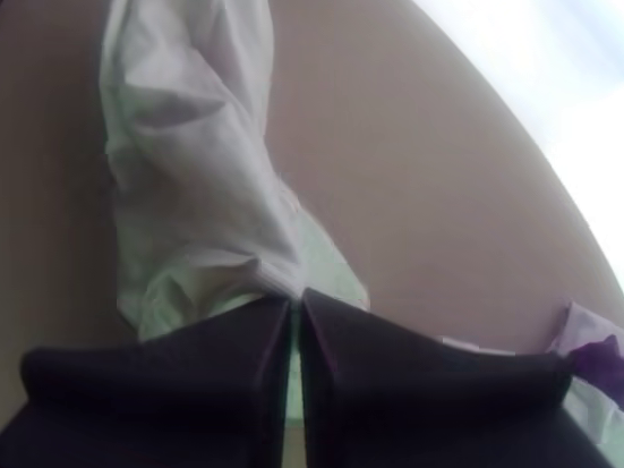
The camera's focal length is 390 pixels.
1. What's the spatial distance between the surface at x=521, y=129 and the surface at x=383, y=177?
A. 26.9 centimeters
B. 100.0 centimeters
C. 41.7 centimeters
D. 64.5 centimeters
A
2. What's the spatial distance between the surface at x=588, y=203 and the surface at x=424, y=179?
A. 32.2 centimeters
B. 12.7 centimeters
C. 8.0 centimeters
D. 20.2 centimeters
A
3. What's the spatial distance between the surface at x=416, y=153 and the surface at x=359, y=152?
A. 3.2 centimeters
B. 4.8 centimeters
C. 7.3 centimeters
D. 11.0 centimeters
C
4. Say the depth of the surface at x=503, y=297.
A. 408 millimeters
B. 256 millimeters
A
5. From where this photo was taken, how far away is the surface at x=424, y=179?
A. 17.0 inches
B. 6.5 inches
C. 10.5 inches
A
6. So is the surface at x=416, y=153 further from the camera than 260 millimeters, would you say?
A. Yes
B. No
A
